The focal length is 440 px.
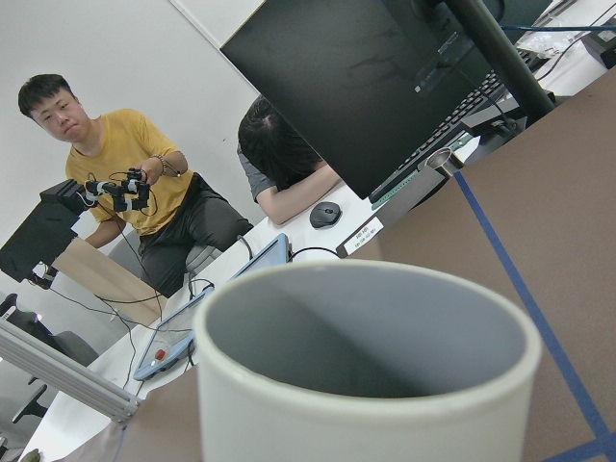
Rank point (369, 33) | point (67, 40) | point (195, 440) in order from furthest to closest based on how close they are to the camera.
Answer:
point (67, 40) → point (195, 440) → point (369, 33)

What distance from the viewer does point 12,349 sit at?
818mm

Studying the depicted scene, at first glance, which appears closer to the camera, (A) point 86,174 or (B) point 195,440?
(B) point 195,440

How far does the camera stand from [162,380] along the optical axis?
1.206 metres

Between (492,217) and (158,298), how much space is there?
55.05 inches

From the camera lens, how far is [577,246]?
417 mm

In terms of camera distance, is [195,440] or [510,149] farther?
[195,440]

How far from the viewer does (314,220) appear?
1114 millimetres

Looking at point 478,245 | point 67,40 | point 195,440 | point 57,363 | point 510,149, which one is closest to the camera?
point 478,245

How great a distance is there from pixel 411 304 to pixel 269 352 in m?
0.048

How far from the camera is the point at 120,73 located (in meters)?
2.405

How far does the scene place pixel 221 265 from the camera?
4.876 feet

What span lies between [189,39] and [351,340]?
2.501 meters

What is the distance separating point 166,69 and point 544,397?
8.127ft

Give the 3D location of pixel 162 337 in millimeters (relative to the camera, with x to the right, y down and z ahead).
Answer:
(-445, 327, 1349)

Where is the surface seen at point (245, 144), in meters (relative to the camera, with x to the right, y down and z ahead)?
(-0.177, -0.237, 1.244)

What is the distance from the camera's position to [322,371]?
0.503 feet

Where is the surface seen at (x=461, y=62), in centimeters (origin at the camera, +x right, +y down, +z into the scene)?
(23.5, -25.9, 68.7)

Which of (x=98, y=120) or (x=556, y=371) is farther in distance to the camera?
(x=98, y=120)

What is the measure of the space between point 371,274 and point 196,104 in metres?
2.552

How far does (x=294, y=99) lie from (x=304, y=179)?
2.019 feet

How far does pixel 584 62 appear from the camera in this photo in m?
0.759

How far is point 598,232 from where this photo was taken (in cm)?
41.1
